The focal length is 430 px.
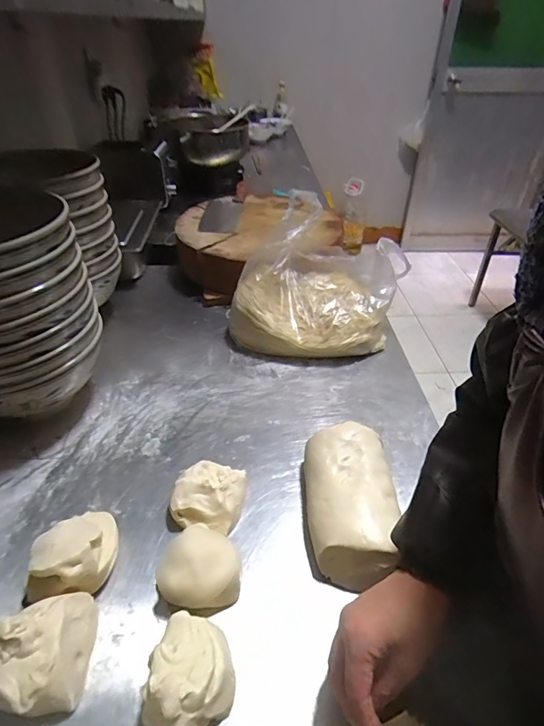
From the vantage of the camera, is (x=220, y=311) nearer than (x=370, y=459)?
No

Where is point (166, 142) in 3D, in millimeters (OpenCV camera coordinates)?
(-343, -721, 1396)

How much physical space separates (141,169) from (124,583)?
1274 mm

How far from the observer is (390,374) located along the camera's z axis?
2.584ft

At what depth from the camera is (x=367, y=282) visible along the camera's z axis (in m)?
0.828

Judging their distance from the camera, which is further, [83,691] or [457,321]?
[457,321]

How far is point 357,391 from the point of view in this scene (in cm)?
75.2

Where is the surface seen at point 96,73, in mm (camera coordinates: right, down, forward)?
(-554, -918, 1354)

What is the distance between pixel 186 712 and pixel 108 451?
0.358m

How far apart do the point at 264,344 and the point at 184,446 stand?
26.3 centimetres

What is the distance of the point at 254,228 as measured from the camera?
104.0cm

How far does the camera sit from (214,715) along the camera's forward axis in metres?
0.385

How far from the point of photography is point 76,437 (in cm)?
65.3

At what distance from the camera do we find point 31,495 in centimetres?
57.6

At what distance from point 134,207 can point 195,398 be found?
0.660 m

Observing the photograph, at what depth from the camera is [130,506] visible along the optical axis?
568 millimetres

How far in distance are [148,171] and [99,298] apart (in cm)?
76.0

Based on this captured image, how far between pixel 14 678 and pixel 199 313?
0.691 meters

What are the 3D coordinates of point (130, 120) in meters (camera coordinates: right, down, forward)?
(-0.633, -1.085, 1.907)

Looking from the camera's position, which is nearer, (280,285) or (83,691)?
(83,691)

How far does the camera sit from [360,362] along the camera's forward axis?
2.663 feet

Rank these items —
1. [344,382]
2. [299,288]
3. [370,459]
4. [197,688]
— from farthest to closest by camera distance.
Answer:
[299,288] > [344,382] > [370,459] > [197,688]

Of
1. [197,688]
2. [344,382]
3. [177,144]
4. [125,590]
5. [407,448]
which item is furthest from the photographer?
[177,144]
